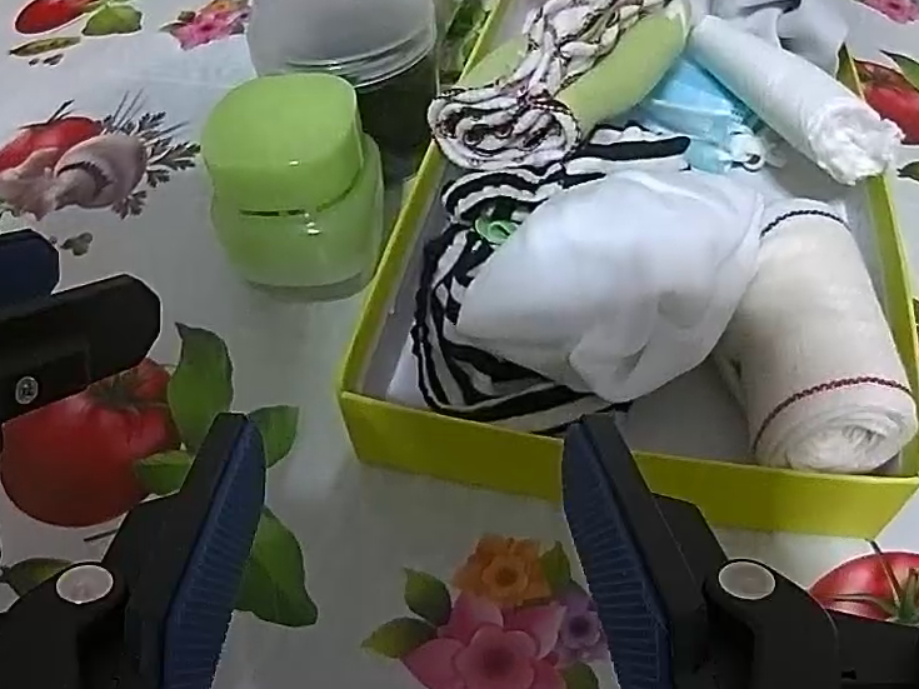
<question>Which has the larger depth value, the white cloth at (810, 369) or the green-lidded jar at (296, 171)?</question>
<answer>The green-lidded jar.</answer>
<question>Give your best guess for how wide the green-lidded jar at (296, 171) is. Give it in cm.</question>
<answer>~5.3 centimetres.</answer>
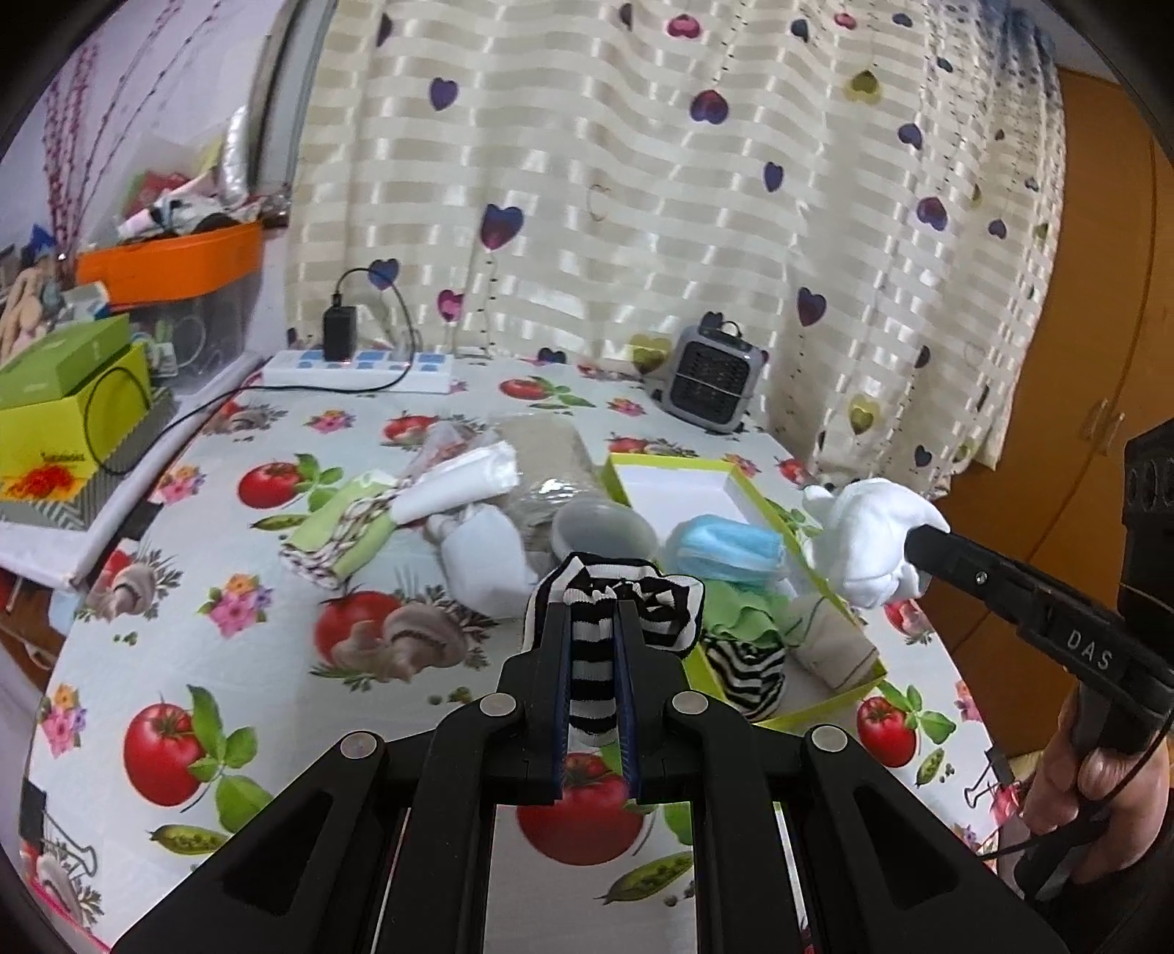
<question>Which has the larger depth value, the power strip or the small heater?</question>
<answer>The small heater.</answer>
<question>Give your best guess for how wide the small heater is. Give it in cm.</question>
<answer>~12.2 centimetres.</answer>
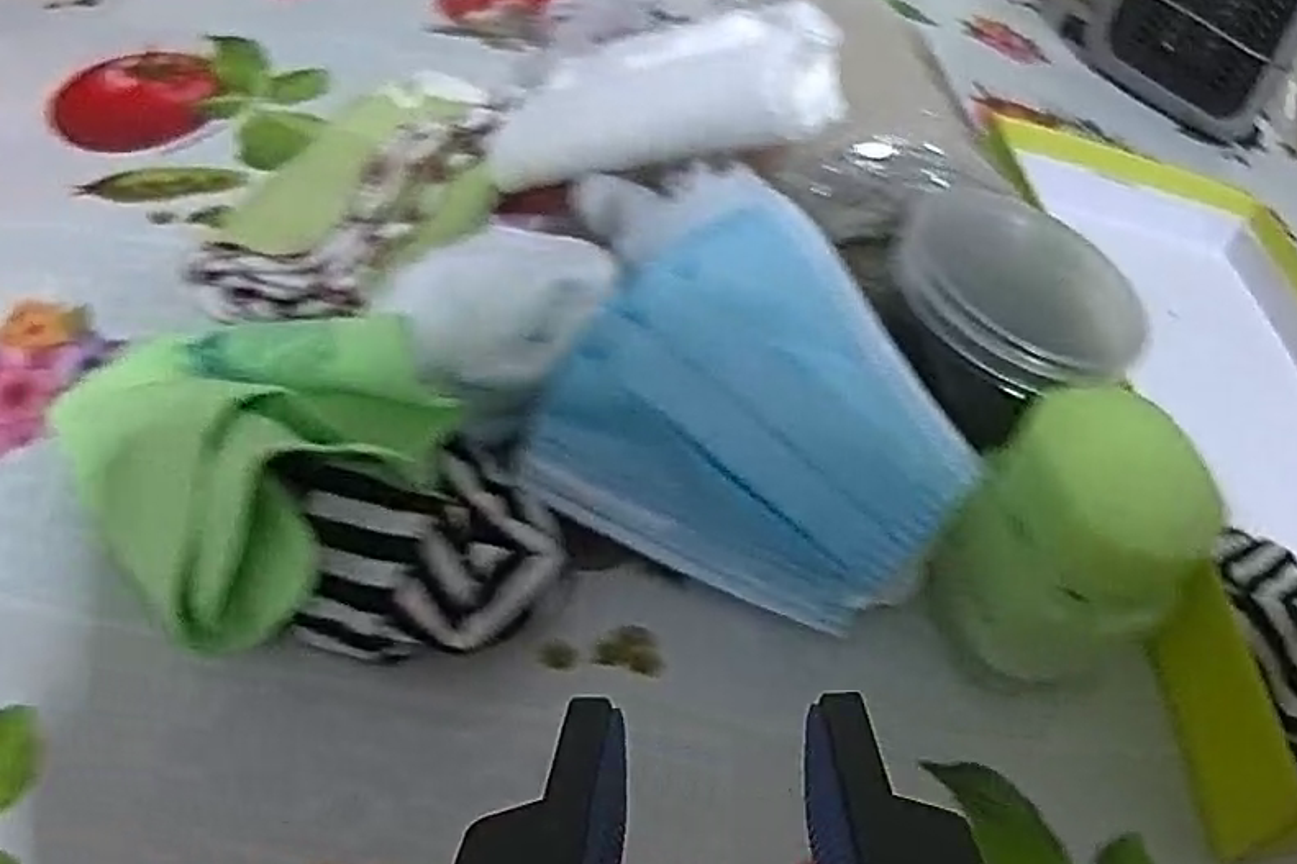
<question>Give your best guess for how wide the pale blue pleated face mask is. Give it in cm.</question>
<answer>~8.4 centimetres.</answer>
